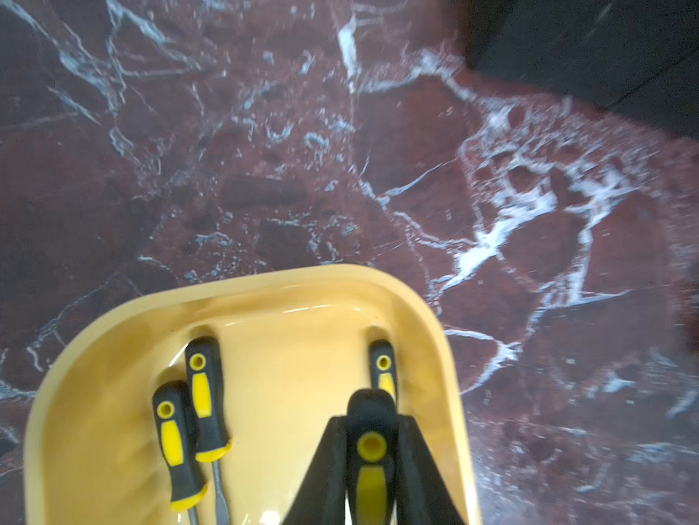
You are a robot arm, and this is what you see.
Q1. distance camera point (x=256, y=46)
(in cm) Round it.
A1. 20 cm.

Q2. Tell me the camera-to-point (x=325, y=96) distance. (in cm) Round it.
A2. 20 cm.

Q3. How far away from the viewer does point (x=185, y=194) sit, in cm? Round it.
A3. 19 cm.

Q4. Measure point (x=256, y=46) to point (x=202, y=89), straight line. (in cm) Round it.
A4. 5 cm.

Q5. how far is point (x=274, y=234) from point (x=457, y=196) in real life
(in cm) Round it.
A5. 13 cm.

